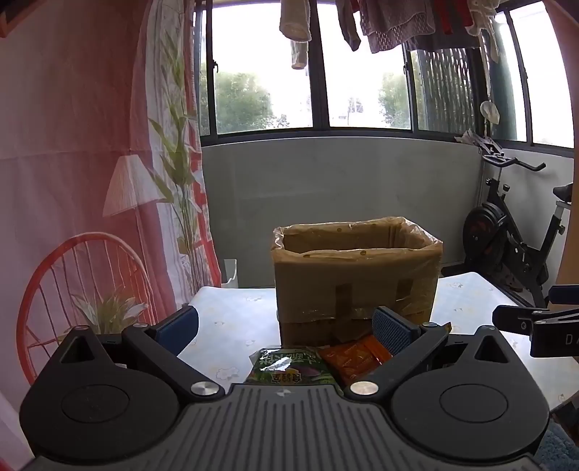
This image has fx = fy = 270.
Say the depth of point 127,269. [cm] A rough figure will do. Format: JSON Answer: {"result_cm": 51}
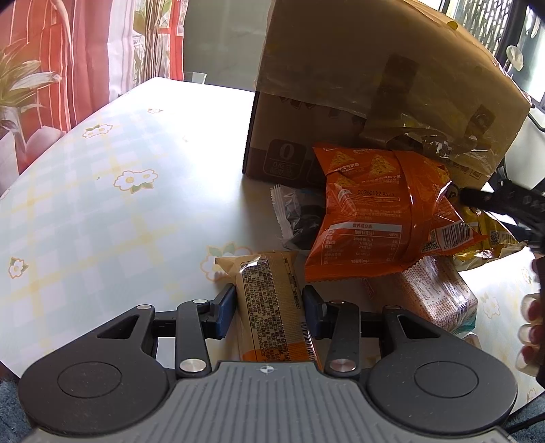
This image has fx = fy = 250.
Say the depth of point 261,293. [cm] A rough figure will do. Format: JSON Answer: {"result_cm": 14}
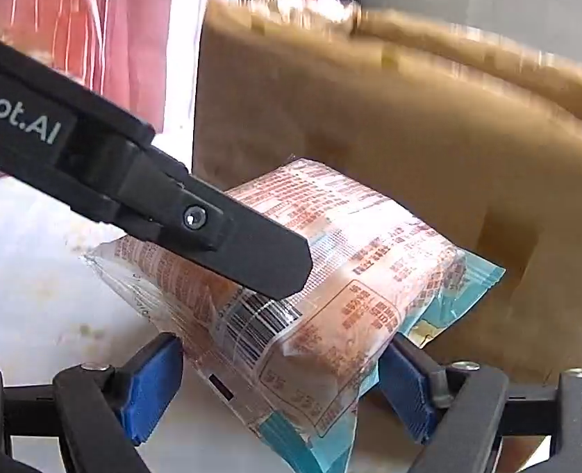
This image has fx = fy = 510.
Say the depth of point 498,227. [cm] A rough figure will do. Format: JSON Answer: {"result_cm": 24}
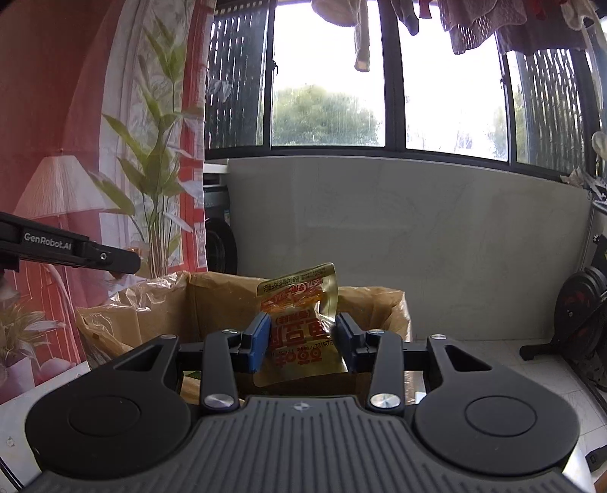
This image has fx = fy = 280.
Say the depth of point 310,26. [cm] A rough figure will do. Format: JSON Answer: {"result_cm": 135}
